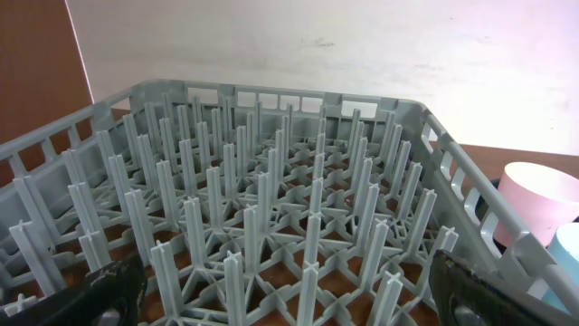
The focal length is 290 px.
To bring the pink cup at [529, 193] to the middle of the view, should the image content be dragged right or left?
left
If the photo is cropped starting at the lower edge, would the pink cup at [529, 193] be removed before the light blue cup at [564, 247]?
no
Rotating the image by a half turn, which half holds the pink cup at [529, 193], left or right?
left
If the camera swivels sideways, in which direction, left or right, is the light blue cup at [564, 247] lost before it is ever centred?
left
